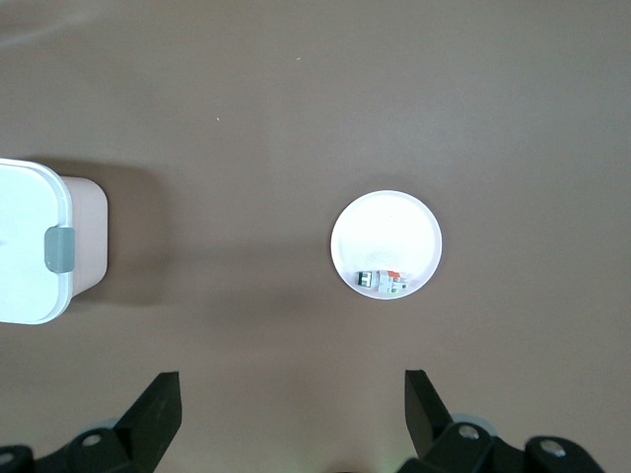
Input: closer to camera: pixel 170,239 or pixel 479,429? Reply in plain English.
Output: That would be pixel 479,429.
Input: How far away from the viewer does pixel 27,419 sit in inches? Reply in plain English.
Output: It's 30 inches away.
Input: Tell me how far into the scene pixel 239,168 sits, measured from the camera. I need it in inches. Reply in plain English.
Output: About 26 inches.
